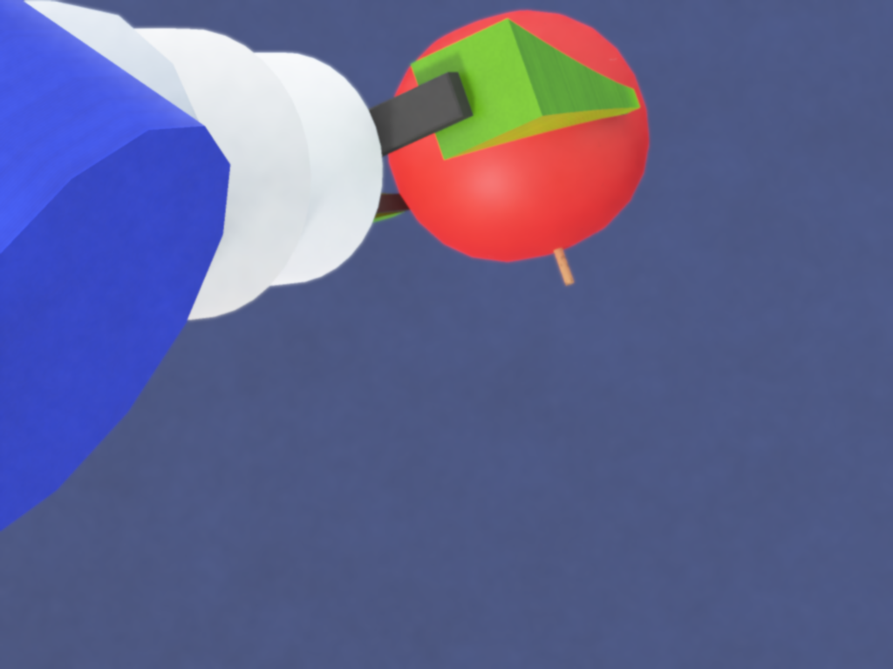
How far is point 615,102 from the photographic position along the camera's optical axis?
0.893m

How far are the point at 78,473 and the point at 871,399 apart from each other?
0.468m

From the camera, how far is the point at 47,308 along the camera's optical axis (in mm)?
666

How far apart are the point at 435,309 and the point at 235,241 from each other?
1.277 metres

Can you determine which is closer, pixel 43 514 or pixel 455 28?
pixel 43 514

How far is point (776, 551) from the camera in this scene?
1965 mm

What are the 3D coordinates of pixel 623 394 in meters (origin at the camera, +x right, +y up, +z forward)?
(0.105, -0.035, 2.013)

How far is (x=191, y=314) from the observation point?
0.782 metres

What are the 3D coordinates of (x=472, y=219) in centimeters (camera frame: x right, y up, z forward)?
(0.7, 3.1, 92.0)

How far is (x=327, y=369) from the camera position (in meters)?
2.023

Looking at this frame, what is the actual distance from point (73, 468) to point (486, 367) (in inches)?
51.25

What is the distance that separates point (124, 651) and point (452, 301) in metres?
0.291

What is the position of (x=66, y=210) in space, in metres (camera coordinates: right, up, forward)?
(-0.072, 0.024, 0.648)

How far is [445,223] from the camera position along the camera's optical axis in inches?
36.51

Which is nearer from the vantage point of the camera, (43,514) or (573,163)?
(573,163)

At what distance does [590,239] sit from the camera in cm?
206.1

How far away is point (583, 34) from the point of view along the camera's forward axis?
0.928 metres

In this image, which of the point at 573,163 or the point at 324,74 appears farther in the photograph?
the point at 573,163

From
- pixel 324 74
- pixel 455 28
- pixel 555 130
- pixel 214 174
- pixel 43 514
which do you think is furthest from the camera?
pixel 455 28

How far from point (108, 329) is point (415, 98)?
0.151 meters

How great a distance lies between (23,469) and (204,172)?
0.072 metres

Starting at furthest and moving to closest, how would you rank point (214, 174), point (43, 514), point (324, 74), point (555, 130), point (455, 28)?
point (455, 28)
point (43, 514)
point (555, 130)
point (324, 74)
point (214, 174)

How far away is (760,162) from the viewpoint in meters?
2.084
